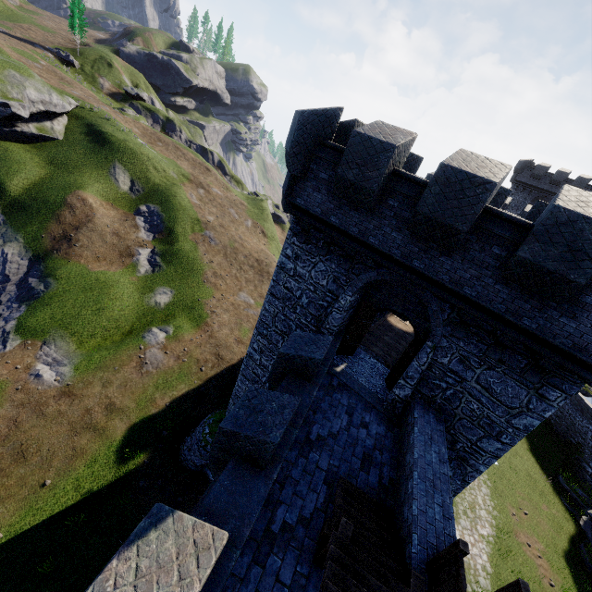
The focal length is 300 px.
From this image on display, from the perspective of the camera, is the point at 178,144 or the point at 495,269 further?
the point at 178,144

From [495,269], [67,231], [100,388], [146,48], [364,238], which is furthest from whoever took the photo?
[146,48]

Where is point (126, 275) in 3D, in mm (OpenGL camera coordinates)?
(-16244, 1992, -28328)

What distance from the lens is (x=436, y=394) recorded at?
9469 mm

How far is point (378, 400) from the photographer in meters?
10.6

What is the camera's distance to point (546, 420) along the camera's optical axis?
28266 mm

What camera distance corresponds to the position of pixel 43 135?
33.4 m

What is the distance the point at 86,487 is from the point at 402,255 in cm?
1837

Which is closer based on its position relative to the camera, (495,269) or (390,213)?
(495,269)

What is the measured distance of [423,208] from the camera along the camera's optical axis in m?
7.58

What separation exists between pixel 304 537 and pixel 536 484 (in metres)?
26.6

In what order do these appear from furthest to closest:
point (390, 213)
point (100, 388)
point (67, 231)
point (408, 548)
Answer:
point (67, 231), point (100, 388), point (390, 213), point (408, 548)

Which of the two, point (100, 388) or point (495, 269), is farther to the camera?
point (100, 388)

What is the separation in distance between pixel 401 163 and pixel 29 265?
32.5 metres

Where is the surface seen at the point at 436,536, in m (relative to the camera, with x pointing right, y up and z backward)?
(2.93, -5.04, -6.20)

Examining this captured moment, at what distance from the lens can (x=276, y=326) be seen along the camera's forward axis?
1284 cm

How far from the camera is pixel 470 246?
7.62 metres

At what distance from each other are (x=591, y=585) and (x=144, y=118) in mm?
73004

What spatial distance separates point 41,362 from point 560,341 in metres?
26.8

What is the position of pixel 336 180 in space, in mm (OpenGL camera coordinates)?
(1203, 3444, -8852)

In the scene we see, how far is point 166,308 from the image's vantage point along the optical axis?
26891mm

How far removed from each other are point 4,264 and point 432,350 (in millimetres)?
34953

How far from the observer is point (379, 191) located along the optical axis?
27.5ft
